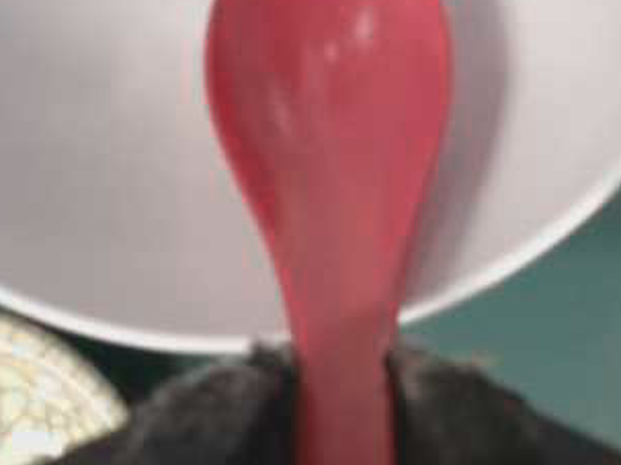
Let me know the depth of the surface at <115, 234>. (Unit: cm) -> The depth of the surface at <115, 234> is 21.9 centimetres.
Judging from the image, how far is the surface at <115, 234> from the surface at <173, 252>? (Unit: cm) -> The distance from the surface at <115, 234> to the surface at <173, 252> is 1.0 centimetres.
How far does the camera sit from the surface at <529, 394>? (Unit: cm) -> The surface at <529, 394> sits 27.8 centimetres from the camera.
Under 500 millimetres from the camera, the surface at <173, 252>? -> Yes
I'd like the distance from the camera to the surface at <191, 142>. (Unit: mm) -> The camera sees the surface at <191, 142> at a depth of 232 millimetres.
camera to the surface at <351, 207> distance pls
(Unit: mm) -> Looking through the camera, the surface at <351, 207> is about 174 millimetres away.
